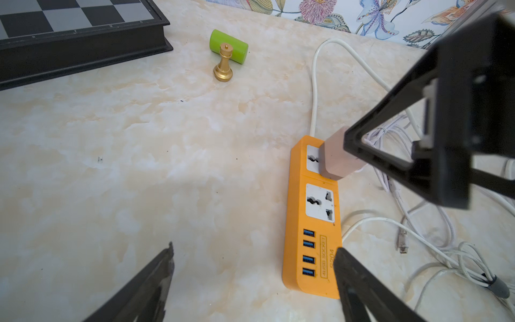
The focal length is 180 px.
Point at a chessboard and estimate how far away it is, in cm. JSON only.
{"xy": [59, 37], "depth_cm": 19.5}
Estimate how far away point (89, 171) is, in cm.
17.8
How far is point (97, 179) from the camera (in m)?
0.18
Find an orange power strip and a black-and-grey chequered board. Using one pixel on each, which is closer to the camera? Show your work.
Orange power strip: at (313, 229), depth ≈ 17.6 cm
Black-and-grey chequered board: at (68, 19), depth ≈ 20.7 cm
Comparison: 17.6 < 20.7
Closer: orange power strip
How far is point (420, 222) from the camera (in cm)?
25.6
